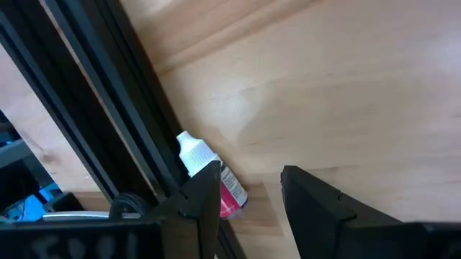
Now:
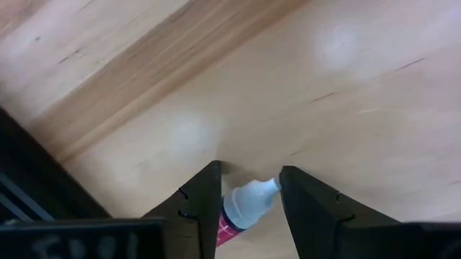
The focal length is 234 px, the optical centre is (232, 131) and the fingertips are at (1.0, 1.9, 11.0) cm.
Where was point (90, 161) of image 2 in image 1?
[188, 78]
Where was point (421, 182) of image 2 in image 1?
out of view
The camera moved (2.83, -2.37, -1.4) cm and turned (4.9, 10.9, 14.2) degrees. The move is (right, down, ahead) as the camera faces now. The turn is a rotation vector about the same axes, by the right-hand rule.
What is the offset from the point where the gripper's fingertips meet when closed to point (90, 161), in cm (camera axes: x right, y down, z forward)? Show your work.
In image 1: (188, 78)
Lens distortion: small
With the camera's turn undone = (188, 78) rotated by (-4.9, -10.9, -14.2) degrees = (131, 115)
Parallax in y = 115 - 161 = -46 px
Pixels from centre = 115 - 131 = -16 px
Depth = (focal length * move down - pixels from centre * move ahead) / parallax = (234 * (-2.37) - (-16) * (-1.4)) / (-46) = (-554.58 - 22.4) / (-46) = -576.98 / (-46) = 12.5 cm
Right of the camera = (x - centre x) * depth / focal length = (90 - 232) * 12.5 / 234 = -7.6 cm
Down from the camera = (y - centre y) * depth / focal length = (161 - 131) * 12.5 / 234 = 1.6 cm
From the fingertips = (right, down, depth) - fingertips = (-7.6, 1.6, 12.5) - (1.0, 1.9, 11.0) = (-8.6, -0.3, 1.5) cm
Between the fingers? no
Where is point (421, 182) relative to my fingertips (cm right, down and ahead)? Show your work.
In image 1: out of view, so can't triangulate
Depth: about 9.9 cm
Right of the camera = (x - centre x) * depth / focal length = (421 - 232) * 9.9 / 234 = 8.0 cm
Down from the camera = (y - centre y) * depth / focal length = (182 - 131) * 9.9 / 234 = 2.2 cm
From the fingertips = (right, down, depth) - fingertips = (8.0, 2.2, 9.9) - (1.0, 1.9, 11.0) = (7.0, 0.3, -1.1) cm
Between the fingers? no
